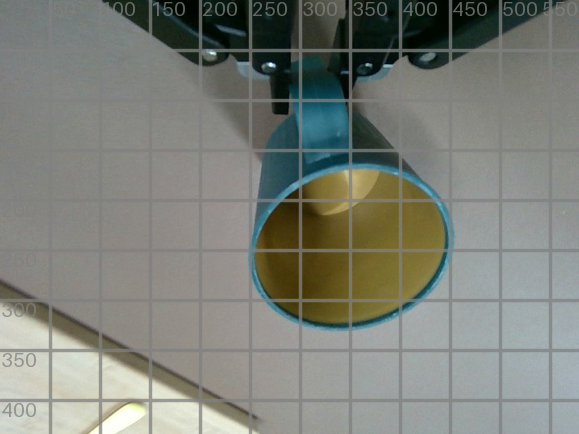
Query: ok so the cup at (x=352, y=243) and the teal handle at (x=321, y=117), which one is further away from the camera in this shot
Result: The cup
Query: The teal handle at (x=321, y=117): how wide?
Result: Approx. 0.018 m
